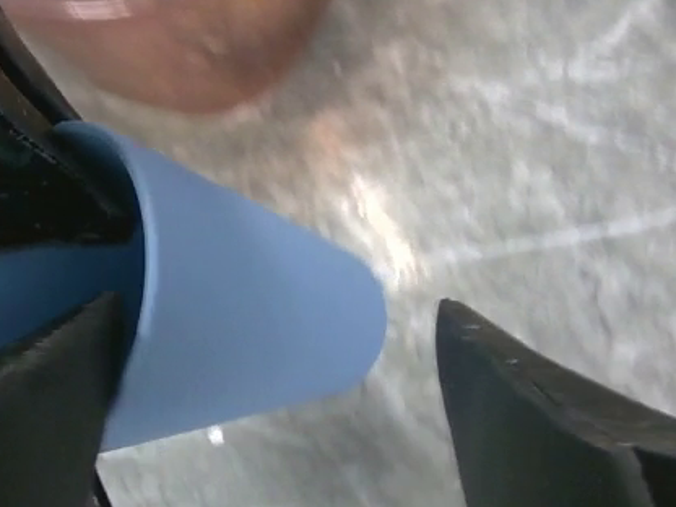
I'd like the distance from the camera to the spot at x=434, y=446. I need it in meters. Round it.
0.36 meters
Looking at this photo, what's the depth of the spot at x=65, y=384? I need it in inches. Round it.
4 inches
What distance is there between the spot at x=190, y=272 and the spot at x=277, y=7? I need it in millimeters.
272 millimeters
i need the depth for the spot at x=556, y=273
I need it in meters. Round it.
0.37 meters
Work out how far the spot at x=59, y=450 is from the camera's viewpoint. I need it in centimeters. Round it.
11 centimeters
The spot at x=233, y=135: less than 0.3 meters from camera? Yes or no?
no
